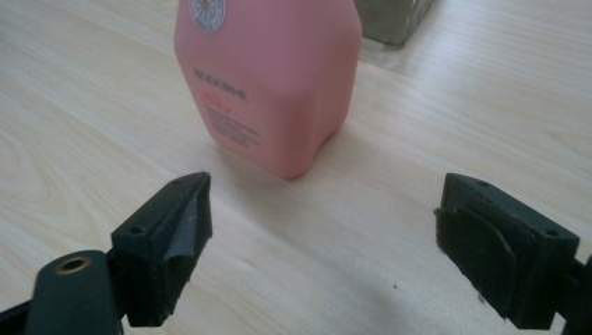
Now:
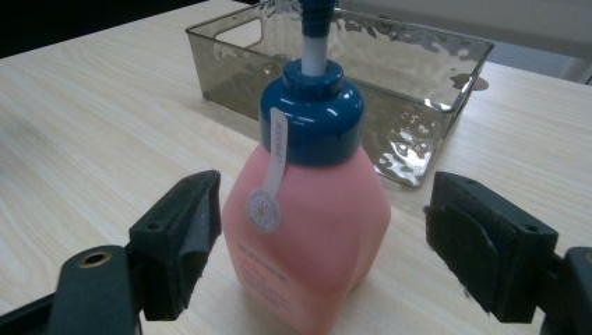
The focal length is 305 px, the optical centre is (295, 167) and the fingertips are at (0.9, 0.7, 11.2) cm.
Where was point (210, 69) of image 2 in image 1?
out of view
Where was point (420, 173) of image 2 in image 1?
[403, 28]
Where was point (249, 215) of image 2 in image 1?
[194, 15]
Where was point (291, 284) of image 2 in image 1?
[251, 98]
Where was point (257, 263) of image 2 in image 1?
[216, 87]
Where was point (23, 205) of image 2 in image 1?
out of view
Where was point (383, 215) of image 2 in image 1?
[351, 27]
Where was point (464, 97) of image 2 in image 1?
out of view
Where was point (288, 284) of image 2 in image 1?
[248, 99]
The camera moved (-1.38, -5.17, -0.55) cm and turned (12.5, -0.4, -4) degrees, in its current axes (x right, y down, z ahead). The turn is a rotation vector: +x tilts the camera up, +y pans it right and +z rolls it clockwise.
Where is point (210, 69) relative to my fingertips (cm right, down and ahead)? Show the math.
In image 1: out of view, so can't triangulate
Depth ≈ 31.2 cm
Right of the camera = (x − centre x) × depth ÷ focal length = (210 − 295) × 31.2 ÷ 305 = -8.7 cm
Down from the camera = (y − centre y) × depth ÷ focal length = (69 − 167) × 31.2 ÷ 305 = -10.0 cm
From the fingertips = (right, down, depth) − fingertips = (-8.7, -10.0, 31.2) − (0.9, 0.7, 11.2) = (-9.6, -10.7, 20.0) cm
Between the fingers? no
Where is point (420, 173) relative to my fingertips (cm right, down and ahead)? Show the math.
In image 1: (403, 28)
Lens distortion: small
Corrected for the turn = (403, 28) rotated by (-12.5, 0.4, 4) degrees = (405, 109)
Shift in y = 109 − 173 = -64 px
Pixels from centre = 109 − 167 = -58 px
Depth = (focal length × move down − pixels from centre × move ahead) ÷ shift = (305 × (-5.17) − (-58) × (-0.55)) ÷ (-64) = (-1576.85 − 31.9) ÷ (-64) = -1608.75 ÷ (-64) = 25.1 cm
Right of the camera = (x − centre x) × depth ÷ focal length = (420 − 295) × 25.1 ÷ 305 = 10.3 cm
Down from the camera = (y − centre y) × depth ÷ focal length = (173 − 167) × 25.1 ÷ 305 = 0.5 cm
From the fingertips = (right, down, depth) − fingertips = (10.3, 0.5, 25.1) − (0.9, 0.7, 11.2) = (9.4, -0.2, 13.9) cm
Between the fingers? no
